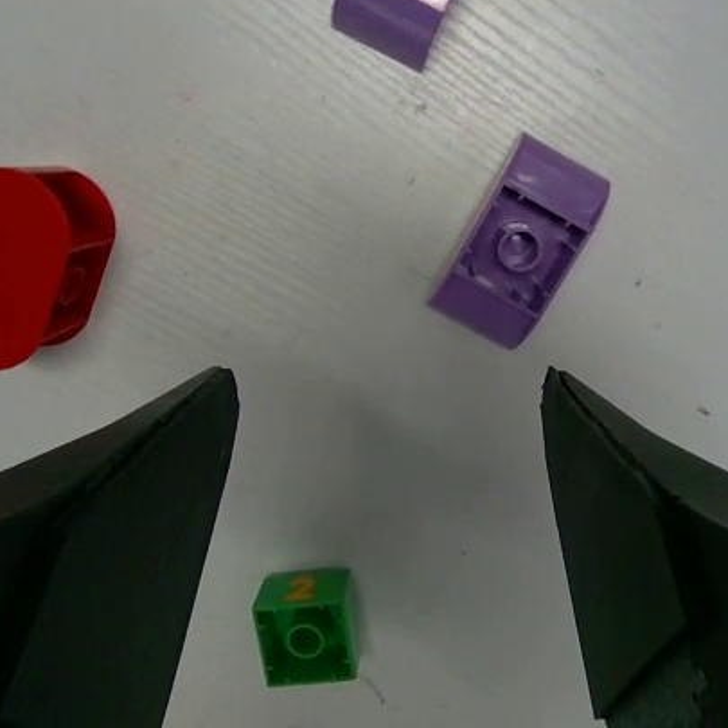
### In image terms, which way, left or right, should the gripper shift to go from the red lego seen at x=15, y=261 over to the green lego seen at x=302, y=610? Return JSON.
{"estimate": "right"}

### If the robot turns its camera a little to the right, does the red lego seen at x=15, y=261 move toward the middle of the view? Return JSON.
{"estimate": "no"}

